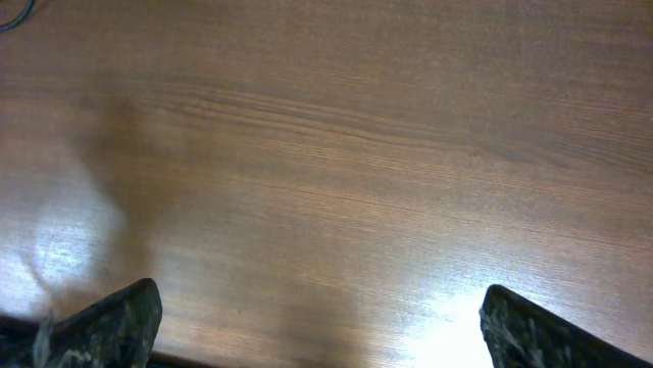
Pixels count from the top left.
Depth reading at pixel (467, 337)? 38.6 cm from the camera.
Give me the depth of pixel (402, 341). About 39.6 cm.
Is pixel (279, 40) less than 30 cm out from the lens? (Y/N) N
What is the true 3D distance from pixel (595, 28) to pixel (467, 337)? About 36.5 cm apart.
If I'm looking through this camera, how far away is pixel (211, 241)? Pixel (211, 241) sits about 41.8 cm away.
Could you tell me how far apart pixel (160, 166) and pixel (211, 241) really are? About 11.6 cm.
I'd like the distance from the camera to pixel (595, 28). The camera is 34.4 cm from pixel (595, 28).
